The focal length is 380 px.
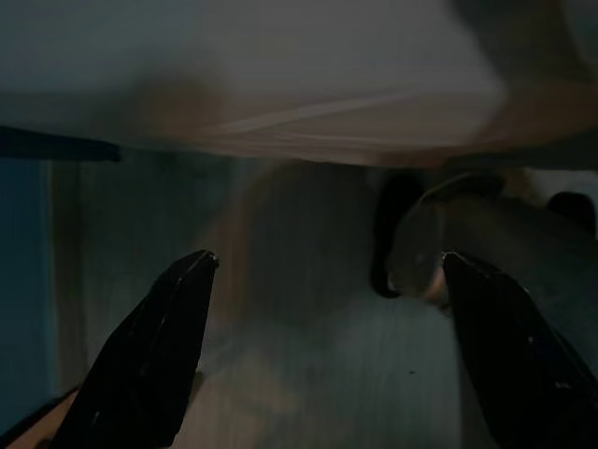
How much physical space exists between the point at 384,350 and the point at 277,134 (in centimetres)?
48.3

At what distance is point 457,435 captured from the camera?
633mm

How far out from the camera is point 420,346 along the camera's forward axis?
2.036ft

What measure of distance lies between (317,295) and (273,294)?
0.07m

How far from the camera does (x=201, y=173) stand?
2.048ft

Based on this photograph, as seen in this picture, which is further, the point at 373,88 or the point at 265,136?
the point at 265,136

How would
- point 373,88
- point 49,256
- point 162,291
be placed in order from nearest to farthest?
point 162,291 → point 373,88 → point 49,256

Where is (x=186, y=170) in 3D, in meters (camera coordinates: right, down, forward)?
(-0.192, -0.090, 0.626)

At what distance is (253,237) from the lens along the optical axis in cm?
63.0

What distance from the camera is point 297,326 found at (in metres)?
0.64

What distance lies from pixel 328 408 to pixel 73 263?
495 millimetres

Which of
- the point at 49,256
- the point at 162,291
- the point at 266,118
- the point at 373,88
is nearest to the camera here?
the point at 162,291

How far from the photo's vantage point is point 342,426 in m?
0.65

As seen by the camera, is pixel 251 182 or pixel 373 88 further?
pixel 251 182

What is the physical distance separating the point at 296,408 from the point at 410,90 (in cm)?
60.0

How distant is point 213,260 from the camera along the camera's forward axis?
0.11 m

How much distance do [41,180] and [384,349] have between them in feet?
1.95

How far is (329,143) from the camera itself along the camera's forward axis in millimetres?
267

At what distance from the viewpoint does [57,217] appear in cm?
59.7

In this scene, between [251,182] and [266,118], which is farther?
[251,182]

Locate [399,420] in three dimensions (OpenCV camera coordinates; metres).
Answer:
(0.163, 0.329, 0.639)

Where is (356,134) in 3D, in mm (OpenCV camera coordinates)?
(34, -58, 243)

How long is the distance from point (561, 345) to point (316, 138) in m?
0.21
